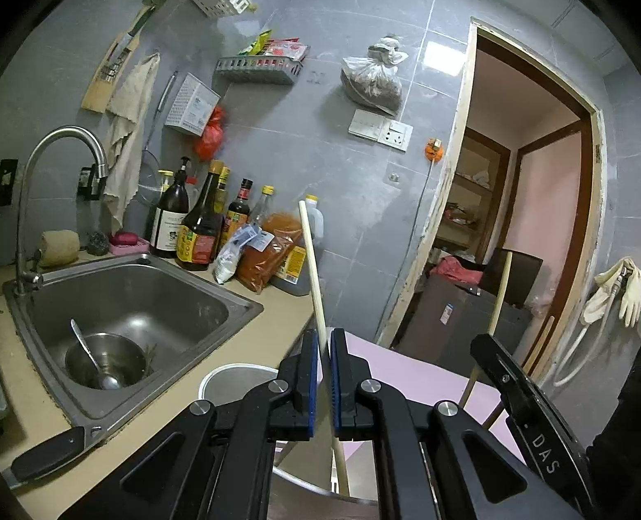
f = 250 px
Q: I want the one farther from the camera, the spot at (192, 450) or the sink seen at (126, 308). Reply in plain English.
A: Between the spot at (192, 450) and the sink seen at (126, 308), the one lying at greater depth is the sink seen at (126, 308).
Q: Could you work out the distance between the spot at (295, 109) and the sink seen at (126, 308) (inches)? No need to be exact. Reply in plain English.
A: Straight-line distance, the spot at (295, 109) to the sink seen at (126, 308): 28 in.
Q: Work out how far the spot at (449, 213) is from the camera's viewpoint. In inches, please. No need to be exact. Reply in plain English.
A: From the lens, the spot at (449, 213) is about 72 in away.
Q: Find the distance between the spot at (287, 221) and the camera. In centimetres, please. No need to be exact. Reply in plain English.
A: The camera sees the spot at (287, 221) at a depth of 62 cm.
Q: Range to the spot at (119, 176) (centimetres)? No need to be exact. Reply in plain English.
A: Seen from the camera, the spot at (119, 176) lies at a depth of 39 cm.
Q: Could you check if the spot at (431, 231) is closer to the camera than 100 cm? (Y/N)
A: Y
